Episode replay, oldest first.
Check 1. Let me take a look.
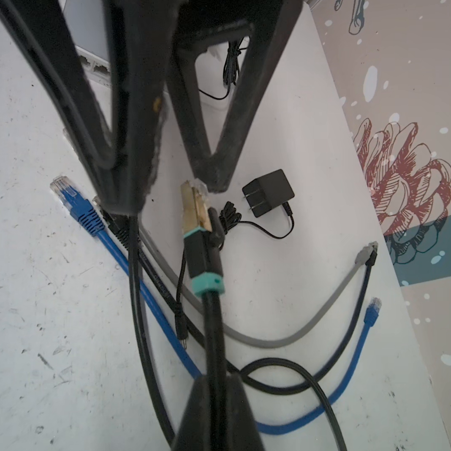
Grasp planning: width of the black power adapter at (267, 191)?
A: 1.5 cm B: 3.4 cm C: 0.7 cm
B: 3.4 cm
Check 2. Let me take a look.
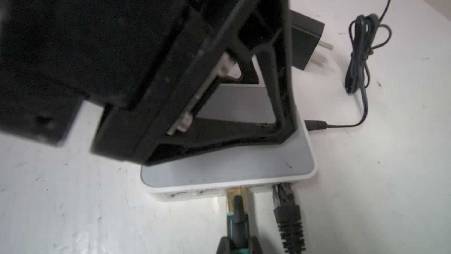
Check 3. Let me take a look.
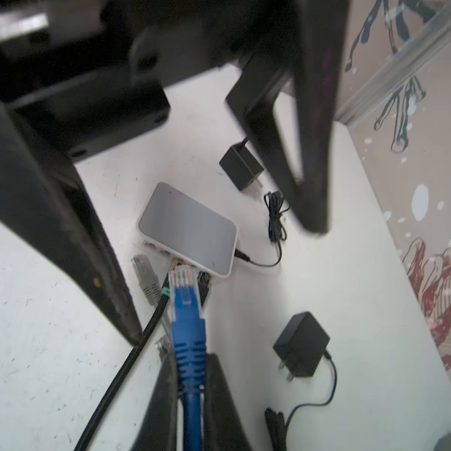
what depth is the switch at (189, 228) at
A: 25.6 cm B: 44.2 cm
A: 25.6 cm
